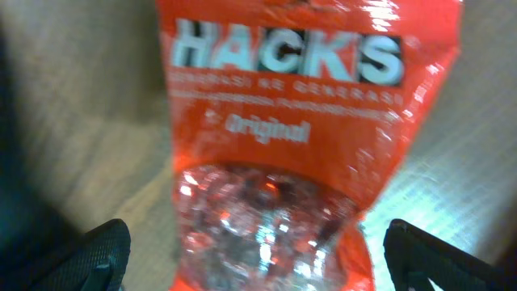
Prompt: In the picture from the camera on the wrist, what's the up/down difference between the red bag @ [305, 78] and the gripper's direction line?
[A] 5.4 centimeters down [B] 5.4 centimeters up
Response: [B]

Prompt: How far is the red bag in front of your fingers, counting only the gripper's forward direction?
Response: 2.3 centimeters

Prompt: If you want to line up with the red bag, is it a left or a right move?
[A] left [B] right
Response: [B]

